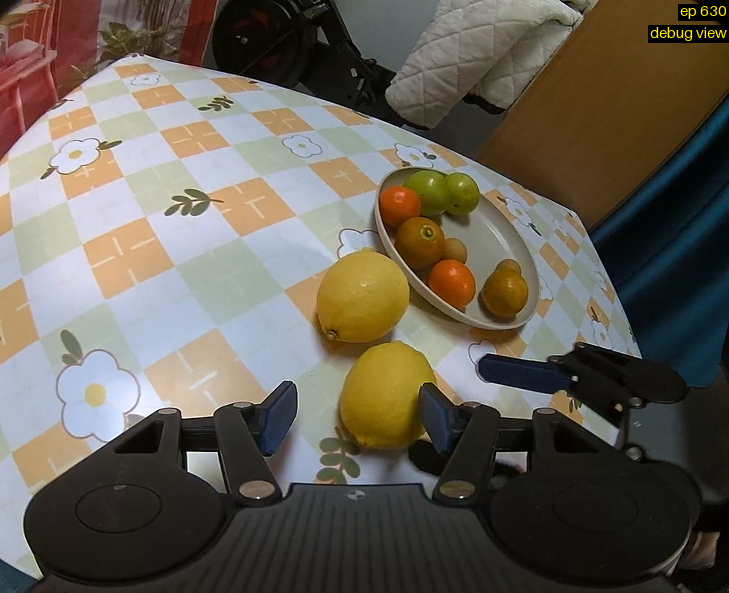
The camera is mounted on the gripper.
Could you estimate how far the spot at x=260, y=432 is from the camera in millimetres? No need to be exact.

105 millimetres

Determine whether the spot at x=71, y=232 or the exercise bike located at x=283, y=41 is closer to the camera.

the spot at x=71, y=232

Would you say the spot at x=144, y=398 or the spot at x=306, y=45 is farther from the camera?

the spot at x=306, y=45

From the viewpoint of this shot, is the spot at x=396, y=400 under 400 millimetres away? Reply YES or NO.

YES

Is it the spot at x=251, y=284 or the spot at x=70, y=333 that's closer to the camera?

the spot at x=70, y=333

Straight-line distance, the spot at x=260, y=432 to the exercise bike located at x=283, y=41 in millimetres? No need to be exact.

1239 millimetres

